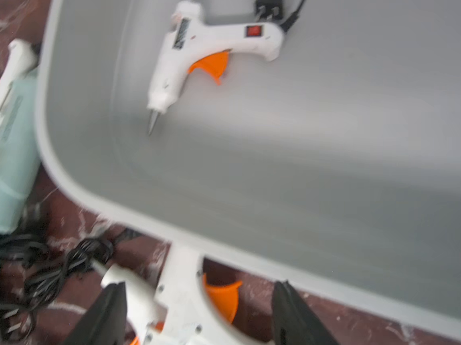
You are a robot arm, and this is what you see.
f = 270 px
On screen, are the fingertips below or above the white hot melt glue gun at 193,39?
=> The fingertips appear below the white hot melt glue gun at 193,39 in the photo.
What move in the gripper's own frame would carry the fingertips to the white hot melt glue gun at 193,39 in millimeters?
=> To get to the white hot melt glue gun at 193,39: 5 mm left, 56 mm up and 201 mm forward.
